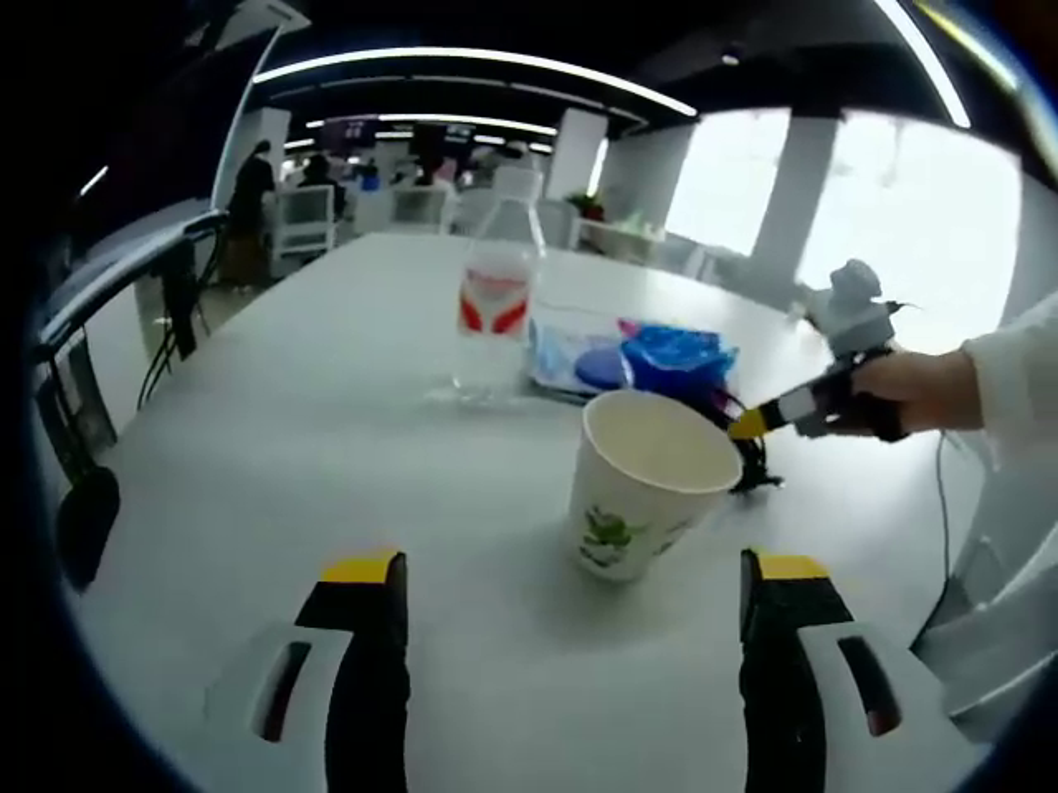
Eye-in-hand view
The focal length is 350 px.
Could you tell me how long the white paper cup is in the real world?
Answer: 0.087 metres.
